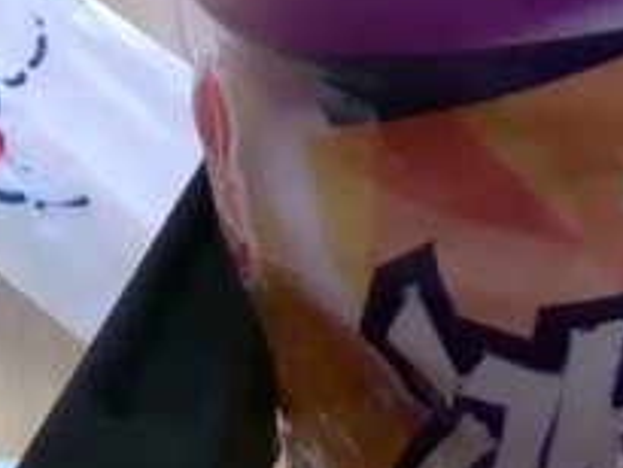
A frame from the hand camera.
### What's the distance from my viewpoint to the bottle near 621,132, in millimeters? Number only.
62

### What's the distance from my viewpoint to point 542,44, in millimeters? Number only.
59

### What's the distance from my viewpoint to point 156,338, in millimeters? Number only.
92

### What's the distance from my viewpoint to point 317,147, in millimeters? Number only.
70

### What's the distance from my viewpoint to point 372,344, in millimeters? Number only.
76

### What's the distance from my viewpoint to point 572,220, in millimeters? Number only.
66

